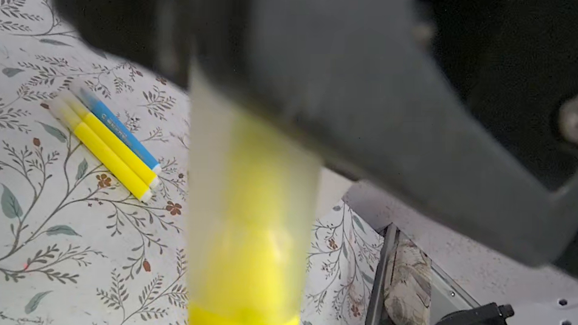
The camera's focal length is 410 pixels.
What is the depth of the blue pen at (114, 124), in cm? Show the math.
True size ≈ 12.2 cm
Opposite edges: (78, 88), (160, 170)
Apparent size = √((160 - 78)² + (170 - 88)²) = 116 px
Depth = focal length · true size / apparent size = 410 · 12.2 / 116 = 43.1 cm
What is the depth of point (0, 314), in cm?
27.9
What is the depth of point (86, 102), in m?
0.429
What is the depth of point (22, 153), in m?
0.358
